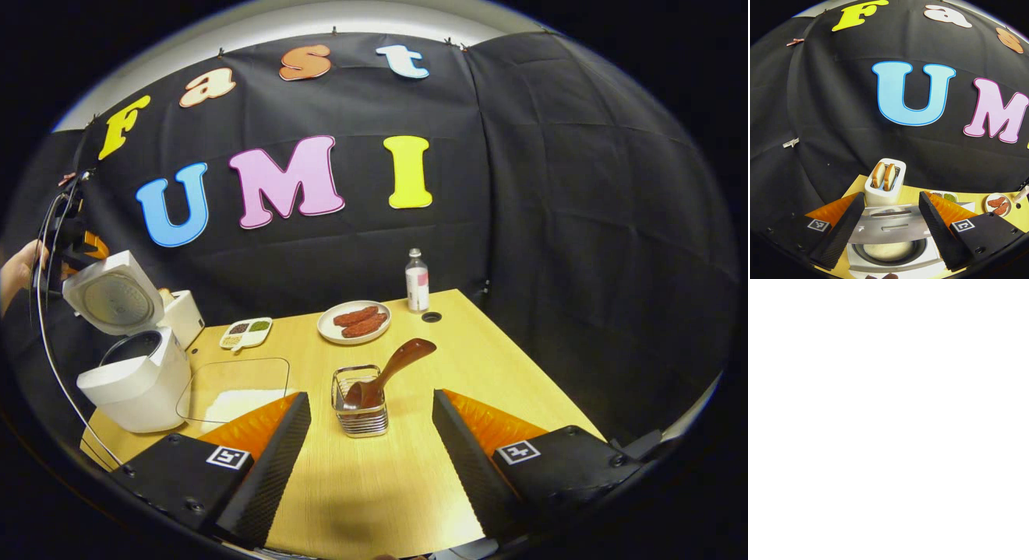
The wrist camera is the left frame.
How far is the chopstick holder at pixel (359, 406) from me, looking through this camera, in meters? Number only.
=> 0.298
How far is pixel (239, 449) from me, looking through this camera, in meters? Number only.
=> 0.068
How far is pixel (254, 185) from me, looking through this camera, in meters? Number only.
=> 0.711
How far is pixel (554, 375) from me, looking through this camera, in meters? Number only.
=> 0.720
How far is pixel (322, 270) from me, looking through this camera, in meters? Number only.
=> 0.855
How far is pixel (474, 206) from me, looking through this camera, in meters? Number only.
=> 0.902
